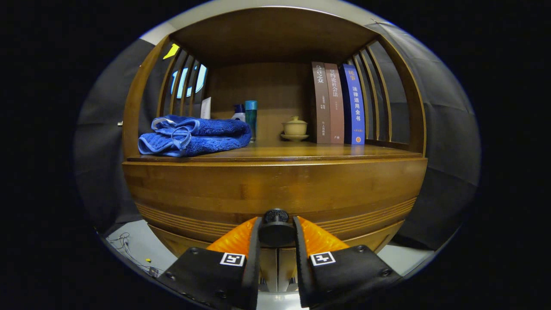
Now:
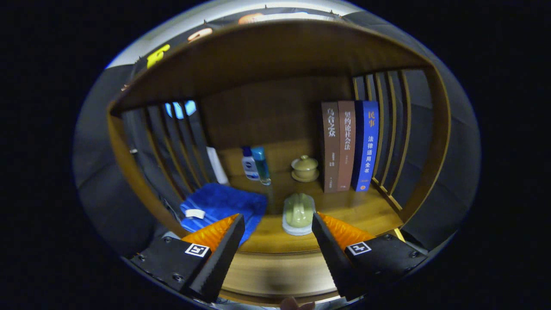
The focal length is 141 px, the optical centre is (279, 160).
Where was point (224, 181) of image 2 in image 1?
hidden
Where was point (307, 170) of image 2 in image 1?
[297, 124]
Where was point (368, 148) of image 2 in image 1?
[354, 96]
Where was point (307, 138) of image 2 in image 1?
[298, 108]
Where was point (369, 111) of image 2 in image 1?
[349, 70]
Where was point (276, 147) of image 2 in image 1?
[268, 113]
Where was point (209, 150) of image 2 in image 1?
[204, 101]
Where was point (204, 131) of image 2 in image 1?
[205, 92]
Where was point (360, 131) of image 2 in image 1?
[345, 85]
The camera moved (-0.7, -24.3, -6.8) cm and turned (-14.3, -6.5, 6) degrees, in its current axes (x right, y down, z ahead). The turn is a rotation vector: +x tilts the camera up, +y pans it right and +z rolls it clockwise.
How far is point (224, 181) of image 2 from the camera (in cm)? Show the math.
In image 1: hidden, so can't triangulate
Depth ≈ 45.6 cm
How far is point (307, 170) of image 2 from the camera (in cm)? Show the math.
In image 1: (297, 124)
Lens distortion: too large to triangulate
Depth ≈ 40.4 cm
